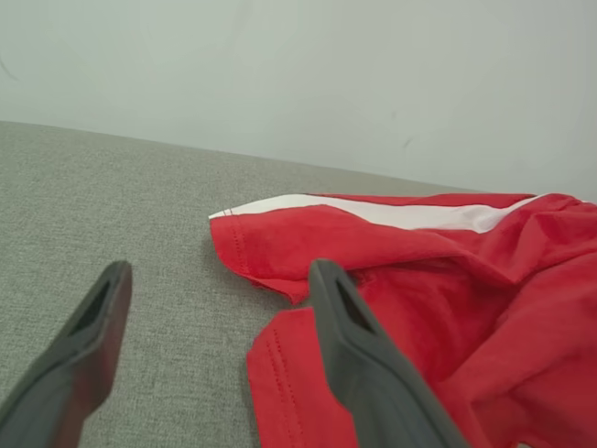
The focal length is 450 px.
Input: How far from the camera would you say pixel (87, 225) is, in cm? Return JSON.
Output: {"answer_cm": 26.9}
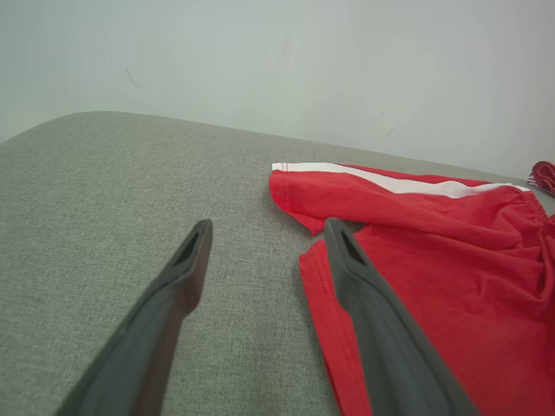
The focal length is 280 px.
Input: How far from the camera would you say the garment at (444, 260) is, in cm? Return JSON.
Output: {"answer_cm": 23.1}
